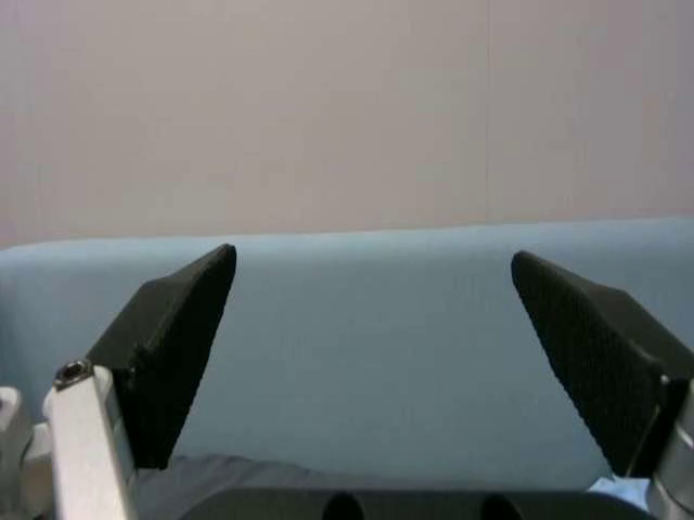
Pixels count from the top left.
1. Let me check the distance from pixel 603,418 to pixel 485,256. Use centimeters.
60.8 cm
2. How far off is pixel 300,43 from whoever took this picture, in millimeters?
770 mm
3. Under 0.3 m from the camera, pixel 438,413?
no
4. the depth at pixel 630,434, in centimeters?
8.0 cm
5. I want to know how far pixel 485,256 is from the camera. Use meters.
0.661 m
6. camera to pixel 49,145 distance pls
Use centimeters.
89.1 cm
